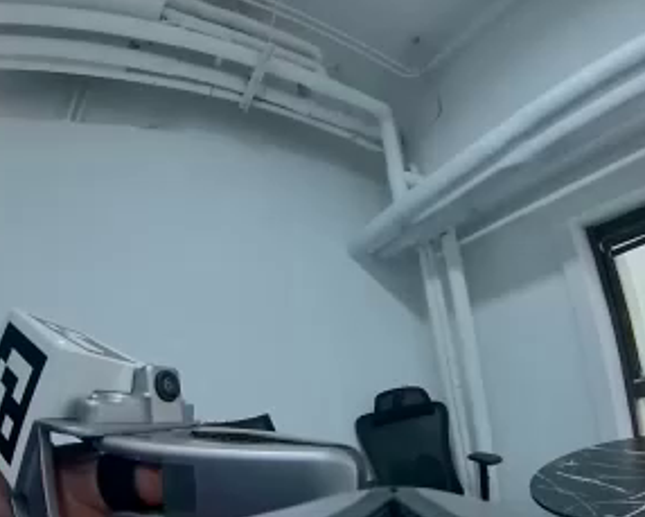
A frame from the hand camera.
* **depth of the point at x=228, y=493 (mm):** 115
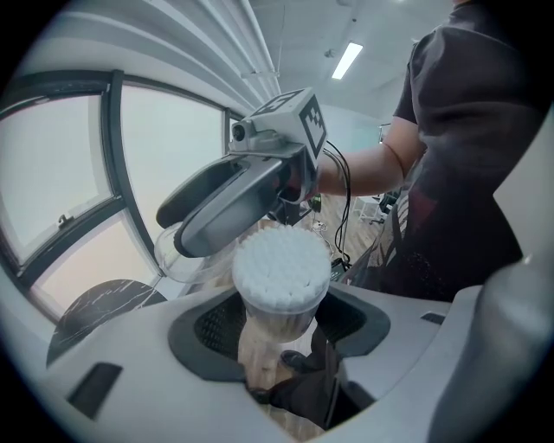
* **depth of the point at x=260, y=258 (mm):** 61
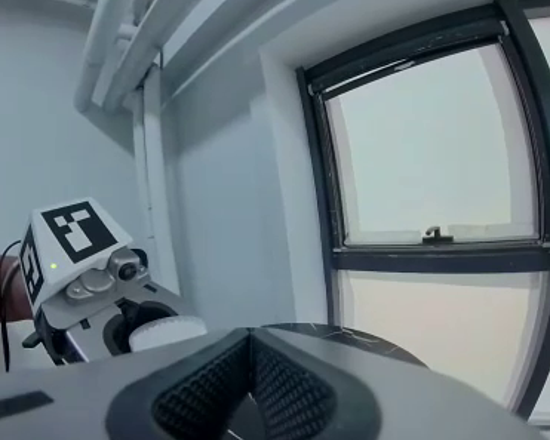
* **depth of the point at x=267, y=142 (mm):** 782
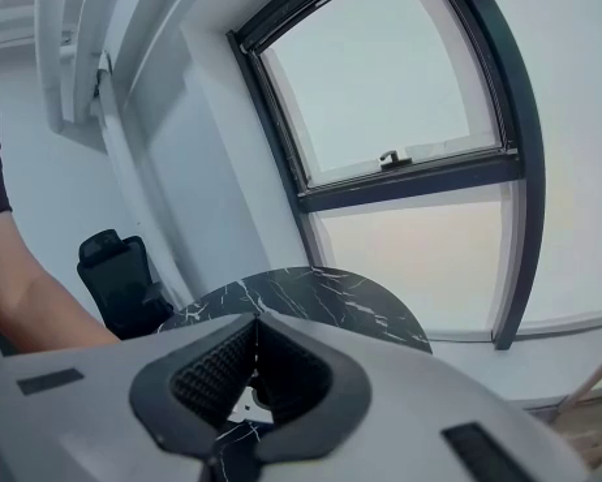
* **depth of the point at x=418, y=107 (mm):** 568
